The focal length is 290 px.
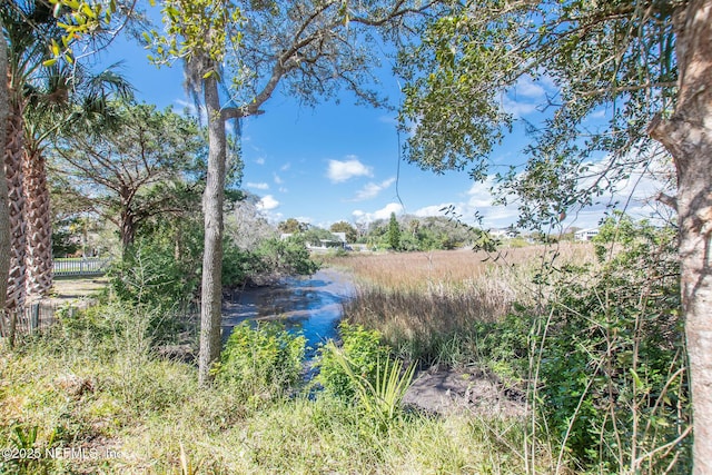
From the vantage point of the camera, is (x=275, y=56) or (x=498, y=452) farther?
(x=275, y=56)

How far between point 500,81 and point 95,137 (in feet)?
29.3

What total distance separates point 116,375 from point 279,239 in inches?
553

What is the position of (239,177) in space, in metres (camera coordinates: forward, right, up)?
(11.48, -4.65, 2.41)

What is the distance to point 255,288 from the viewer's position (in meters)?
13.2

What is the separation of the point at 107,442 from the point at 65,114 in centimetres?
691

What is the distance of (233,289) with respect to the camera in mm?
11703

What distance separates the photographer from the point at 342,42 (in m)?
4.46

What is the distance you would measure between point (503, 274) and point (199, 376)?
554 centimetres

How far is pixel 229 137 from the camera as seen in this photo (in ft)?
30.2

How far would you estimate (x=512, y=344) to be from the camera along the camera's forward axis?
2.74 m

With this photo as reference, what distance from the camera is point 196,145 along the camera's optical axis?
905 centimetres

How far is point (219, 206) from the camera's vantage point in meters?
3.51

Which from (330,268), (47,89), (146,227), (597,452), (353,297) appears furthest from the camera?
(330,268)

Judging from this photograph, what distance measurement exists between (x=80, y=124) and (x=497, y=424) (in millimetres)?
9005

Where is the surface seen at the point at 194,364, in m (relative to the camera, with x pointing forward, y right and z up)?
(4.05, -2.29, -1.79)

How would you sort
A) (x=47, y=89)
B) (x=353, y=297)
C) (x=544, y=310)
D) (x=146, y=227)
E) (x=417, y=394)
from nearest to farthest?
1. (x=544, y=310)
2. (x=417, y=394)
3. (x=47, y=89)
4. (x=353, y=297)
5. (x=146, y=227)

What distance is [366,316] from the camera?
6.50 m

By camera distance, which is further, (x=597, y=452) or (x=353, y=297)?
(x=353, y=297)

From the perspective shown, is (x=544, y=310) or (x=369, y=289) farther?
(x=369, y=289)

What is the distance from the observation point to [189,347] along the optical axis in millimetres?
5004

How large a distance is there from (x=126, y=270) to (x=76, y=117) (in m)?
3.63

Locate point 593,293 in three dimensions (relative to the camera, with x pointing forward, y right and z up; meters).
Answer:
(2.35, 1.94, -0.46)
